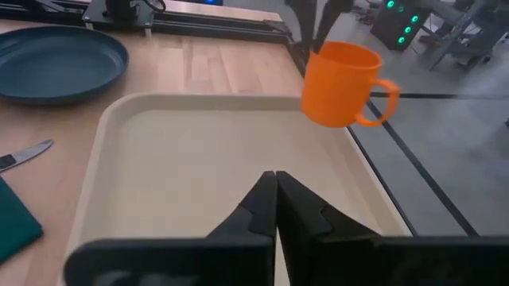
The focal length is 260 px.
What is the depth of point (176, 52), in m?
0.511
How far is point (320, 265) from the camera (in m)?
0.061
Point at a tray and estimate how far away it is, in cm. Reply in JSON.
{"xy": [186, 148], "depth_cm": 34.8}
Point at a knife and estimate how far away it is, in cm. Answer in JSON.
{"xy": [18, 157], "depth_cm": 29.2}
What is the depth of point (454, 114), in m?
2.285
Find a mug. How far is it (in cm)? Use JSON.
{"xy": [342, 68], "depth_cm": 29.1}
